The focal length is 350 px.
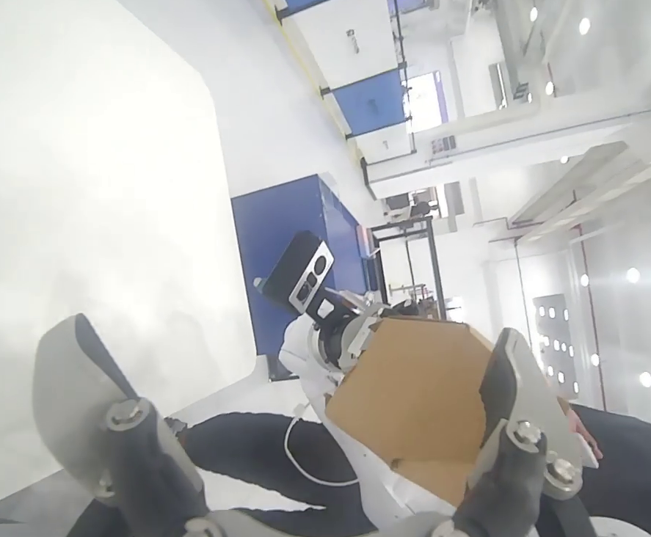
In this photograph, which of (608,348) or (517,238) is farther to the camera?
(517,238)

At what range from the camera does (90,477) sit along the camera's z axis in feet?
0.217

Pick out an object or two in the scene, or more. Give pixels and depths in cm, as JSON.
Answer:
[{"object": "carton", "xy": [413, 399], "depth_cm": 17.2}]

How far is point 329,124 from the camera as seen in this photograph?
5.067 meters

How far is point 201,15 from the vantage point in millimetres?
2294

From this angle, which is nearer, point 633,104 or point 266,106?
point 266,106

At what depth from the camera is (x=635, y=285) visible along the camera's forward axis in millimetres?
5478

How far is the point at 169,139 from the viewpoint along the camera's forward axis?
59.1 centimetres

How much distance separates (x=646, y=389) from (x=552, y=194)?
12.914 feet

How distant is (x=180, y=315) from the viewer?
0.519 m

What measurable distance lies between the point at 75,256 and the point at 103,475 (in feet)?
1.284

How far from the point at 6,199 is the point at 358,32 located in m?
4.539

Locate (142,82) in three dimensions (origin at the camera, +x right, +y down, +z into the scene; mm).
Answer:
(-274, -277, 553)

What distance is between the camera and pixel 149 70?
0.573 metres

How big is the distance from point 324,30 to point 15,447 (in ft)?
14.957

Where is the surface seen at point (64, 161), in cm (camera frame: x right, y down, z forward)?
(-28.7, -11.8, 39.6)

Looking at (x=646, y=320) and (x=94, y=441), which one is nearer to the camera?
(x=94, y=441)

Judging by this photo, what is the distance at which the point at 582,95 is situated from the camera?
5.097 m
